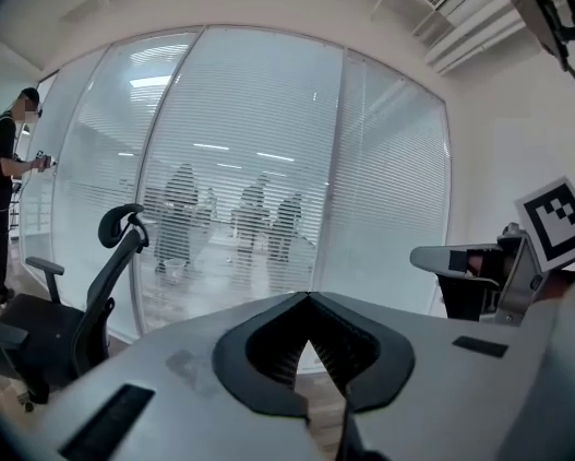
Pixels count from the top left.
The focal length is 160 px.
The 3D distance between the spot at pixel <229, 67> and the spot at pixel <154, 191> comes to 860 mm.
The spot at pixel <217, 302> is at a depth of 876 mm.
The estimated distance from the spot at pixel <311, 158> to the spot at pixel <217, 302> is 950 mm.
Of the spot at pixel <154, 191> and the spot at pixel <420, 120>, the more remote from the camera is the spot at pixel <420, 120>.
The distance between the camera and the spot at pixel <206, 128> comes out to 753 mm.
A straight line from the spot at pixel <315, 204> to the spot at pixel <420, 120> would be 1135 mm long.
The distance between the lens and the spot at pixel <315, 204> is 869 mm.
